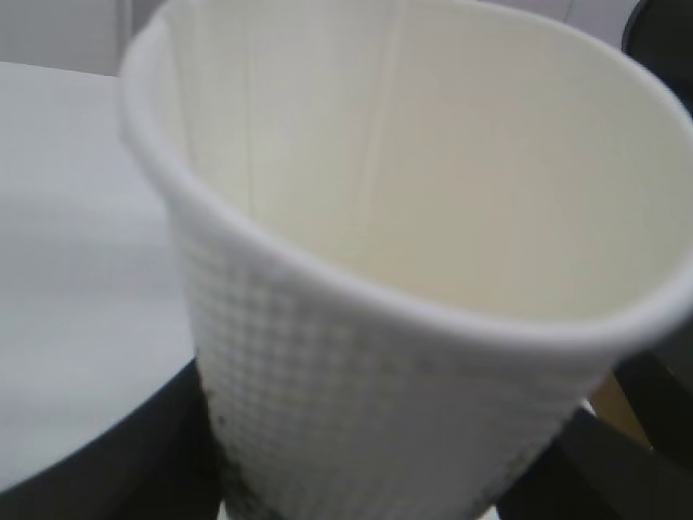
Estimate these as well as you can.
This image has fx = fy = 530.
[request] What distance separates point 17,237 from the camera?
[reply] 28.4cm.
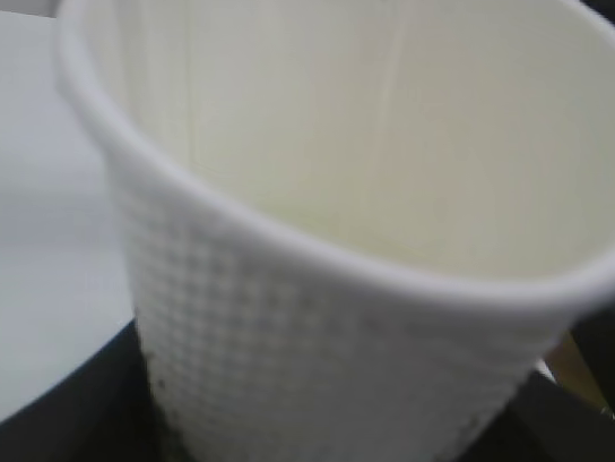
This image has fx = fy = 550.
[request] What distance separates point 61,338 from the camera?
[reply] 22.9cm.
